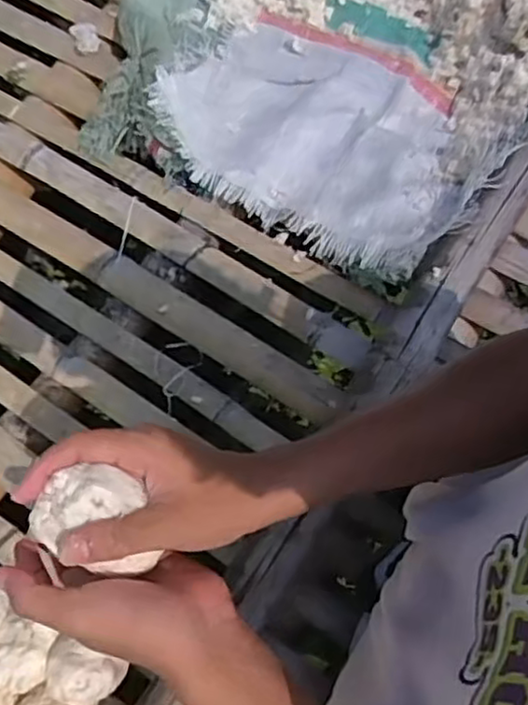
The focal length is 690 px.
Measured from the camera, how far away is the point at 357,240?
77.0 centimetres

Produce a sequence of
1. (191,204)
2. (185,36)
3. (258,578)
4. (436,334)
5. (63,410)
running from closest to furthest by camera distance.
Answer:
(258,578)
(436,334)
(63,410)
(191,204)
(185,36)

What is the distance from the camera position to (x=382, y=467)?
439 mm

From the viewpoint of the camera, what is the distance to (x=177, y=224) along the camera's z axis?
0.843 meters

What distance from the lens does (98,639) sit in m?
0.380

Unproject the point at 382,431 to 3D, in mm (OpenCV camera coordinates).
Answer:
(76, 51, 439)

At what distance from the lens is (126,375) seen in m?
0.763

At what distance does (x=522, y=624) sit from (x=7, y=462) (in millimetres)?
586

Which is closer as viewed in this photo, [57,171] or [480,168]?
[480,168]

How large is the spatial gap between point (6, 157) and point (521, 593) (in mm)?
826

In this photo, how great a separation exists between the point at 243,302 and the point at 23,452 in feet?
0.935

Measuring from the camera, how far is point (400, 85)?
0.893 meters

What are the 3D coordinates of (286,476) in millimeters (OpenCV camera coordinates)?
(14, 77, 426)

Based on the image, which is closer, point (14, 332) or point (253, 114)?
point (14, 332)

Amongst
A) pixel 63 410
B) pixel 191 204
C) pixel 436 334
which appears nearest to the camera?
pixel 436 334

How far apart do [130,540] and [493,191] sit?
53.4cm

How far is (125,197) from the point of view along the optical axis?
2.849 feet

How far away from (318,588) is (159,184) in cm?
51.6

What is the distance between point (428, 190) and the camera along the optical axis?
2.571 ft

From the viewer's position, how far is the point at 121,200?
0.864 m

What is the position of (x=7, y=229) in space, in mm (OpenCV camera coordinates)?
(-310, -148, 868)

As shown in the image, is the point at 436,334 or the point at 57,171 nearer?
the point at 436,334

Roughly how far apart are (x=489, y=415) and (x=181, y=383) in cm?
39.2
